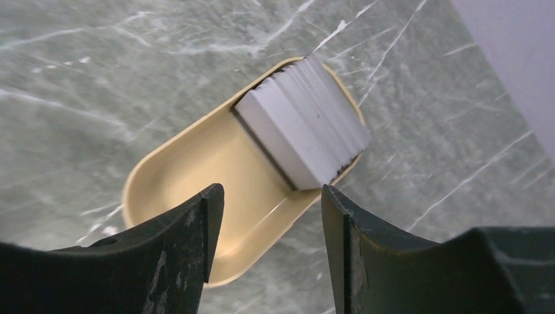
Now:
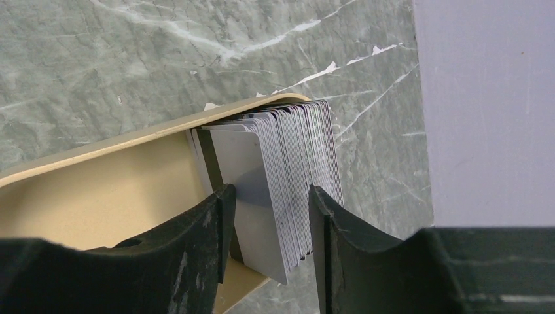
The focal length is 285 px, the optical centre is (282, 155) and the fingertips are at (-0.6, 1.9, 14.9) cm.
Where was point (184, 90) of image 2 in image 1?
[235, 83]
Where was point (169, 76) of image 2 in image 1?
[223, 78]
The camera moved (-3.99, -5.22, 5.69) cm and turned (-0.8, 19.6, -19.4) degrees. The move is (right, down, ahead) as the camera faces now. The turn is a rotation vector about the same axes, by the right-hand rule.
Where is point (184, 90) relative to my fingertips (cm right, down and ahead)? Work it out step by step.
In image 1: (235, 83)
Lens distortion: small
With the camera's turn undone = (235, 83) rotated by (0.8, -19.6, 19.4) degrees = (158, 40)
Parallax in y = 40 - 90 = -50 px
Pixels from centre = 40 - 155 = -115 px
Depth = (focal length * move down - pixels from centre * move ahead) / parallax = (285 * (-5.22) - (-115) * 5.69) / (-50) = (-1487.7 - (-654.35)) / (-50) = -833.35 / (-50) = 16.7 cm
Right of the camera = (x - centre x) * depth / focal length = (184 - 282) * 16.7 / 285 = -5.7 cm
Down from the camera = (y - centre y) * depth / focal length = (90 - 155) * 16.7 / 285 = -3.8 cm
Offset = (right, down, depth) - fingertips = (-5.7, -3.8, 16.7) - (-0.6, 1.9, 14.9) = (-5.1, -5.7, 1.8) cm
If I closed now, would that point be between the fingertips? no
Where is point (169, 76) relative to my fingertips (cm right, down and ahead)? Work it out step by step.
In image 1: (223, 78)
Lens distortion: small
With the camera's turn undone = (223, 78) rotated by (0.8, -19.6, 19.4) degrees = (146, 29)
Parallax in y = 29 - 76 = -47 px
Pixels from centre = 29 - 155 = -126 px
Depth = (focal length * move down - pixels from centre * move ahead) / parallax = (285 * (-5.22) - (-126) * 5.69) / (-47) = (-1487.7 - (-716.94)) / (-47) = -770.76 / (-47) = 16.4 cm
Right of the camera = (x - centre x) * depth / focal length = (169 - 282) * 16.4 / 285 = -6.5 cm
Down from the camera = (y - centre y) * depth / focal length = (76 - 155) * 16.4 / 285 = -4.5 cm
Offset = (right, down, depth) - fingertips = (-6.5, -4.5, 16.4) - (-0.6, 1.9, 14.9) = (-5.9, -6.4, 1.5) cm
If I closed now, would that point be between the fingertips? no
